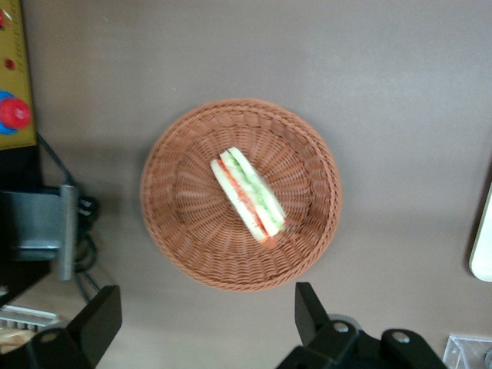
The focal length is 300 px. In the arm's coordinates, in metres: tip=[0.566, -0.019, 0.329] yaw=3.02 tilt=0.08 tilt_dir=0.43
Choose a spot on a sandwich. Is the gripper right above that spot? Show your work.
Sandwich: at (247, 196)
Spot straight below the gripper: (249, 191)
Error right in the picture ≈ -0.002 m
Error up in the picture ≈ -0.006 m
Picture right, in the arm's axes = (cos(yaw), sin(yaw)) = (cos(3.02), sin(3.02)) = (-0.993, 0.121)
Picture up, in the arm's axes = (-sin(yaw), cos(yaw)) = (-0.121, -0.993)
Move = error right × picture right + error up × picture up = -0.002 × (-0.993, 0.121) + (-0.006) × (-0.121, -0.993) = (0.003, 0.006) m
New position = tip + move = (0.566, -0.019) + (0.003, 0.006) = (0.569, -0.013) m
Distance to move = √(0.003² + 0.006²) = 0.007 m
Lined up (within 0.02 m)? 0.007 < 0.02, so yes
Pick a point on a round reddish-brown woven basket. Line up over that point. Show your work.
Round reddish-brown woven basket: at (177, 222)
Spot straight below the gripper: (249, 191)
Error right in the picture ≈ -0.123 m
Error up in the picture ≈ -0.067 m
Picture right, in the arm's axes = (cos(yaw), sin(yaw)) = (cos(3.02), sin(3.02)) = (-0.993, 0.121)
Picture up, in the arm's axes = (-sin(yaw), cos(yaw)) = (-0.121, -0.993)
Move = error right × picture right + error up × picture up = -0.123 × (-0.993, 0.121) + (-0.067) × (-0.121, -0.993) = (0.130, 0.052) m
New position = tip + move = (0.566, -0.019) + (0.130, 0.052) = (0.696, 0.033) m
Distance to move = √(0.130² + 0.052²) = 0.140 m
Lined up before the move (within 0.02 m)? 0.140 ≥ 0.02, so no
